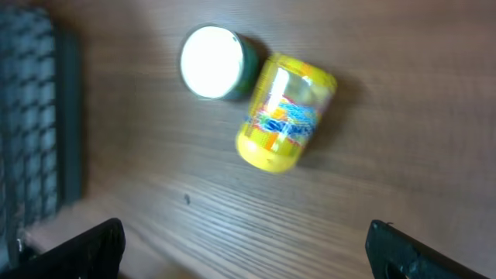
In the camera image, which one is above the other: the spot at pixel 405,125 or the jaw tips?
the spot at pixel 405,125

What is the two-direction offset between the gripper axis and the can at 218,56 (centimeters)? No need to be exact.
left 3 cm, up 4 cm

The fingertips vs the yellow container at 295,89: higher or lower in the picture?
lower

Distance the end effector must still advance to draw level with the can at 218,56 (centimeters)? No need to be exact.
about 19 cm

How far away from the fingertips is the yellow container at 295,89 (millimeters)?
about 126 mm

